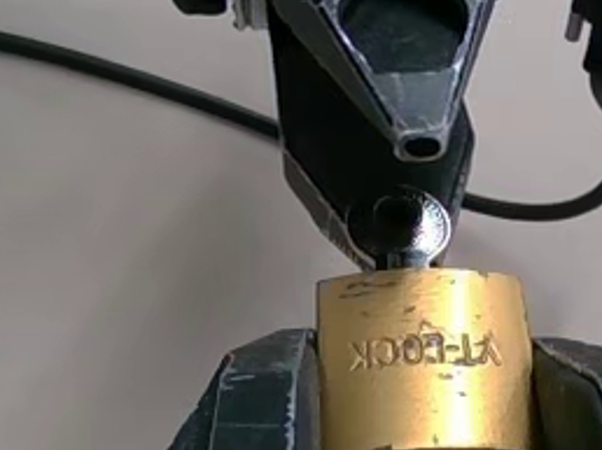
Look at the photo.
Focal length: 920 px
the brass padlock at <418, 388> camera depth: 9.8 cm
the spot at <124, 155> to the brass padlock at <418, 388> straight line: 19.2 cm
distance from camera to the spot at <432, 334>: 10.1 cm
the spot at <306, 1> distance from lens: 11.5 cm
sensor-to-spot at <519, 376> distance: 10.3 cm
